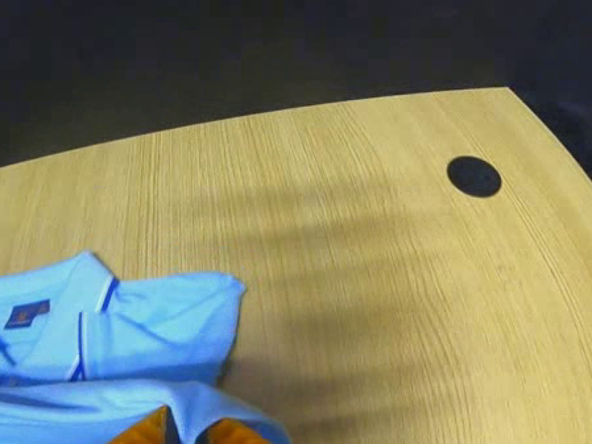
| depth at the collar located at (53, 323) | 26 cm |
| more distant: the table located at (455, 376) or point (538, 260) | point (538, 260) |
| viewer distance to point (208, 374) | 25 cm |
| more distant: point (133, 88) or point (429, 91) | point (429, 91) |
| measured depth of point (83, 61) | 31 cm |
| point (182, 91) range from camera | 38 cm |
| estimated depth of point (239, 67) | 36 cm |
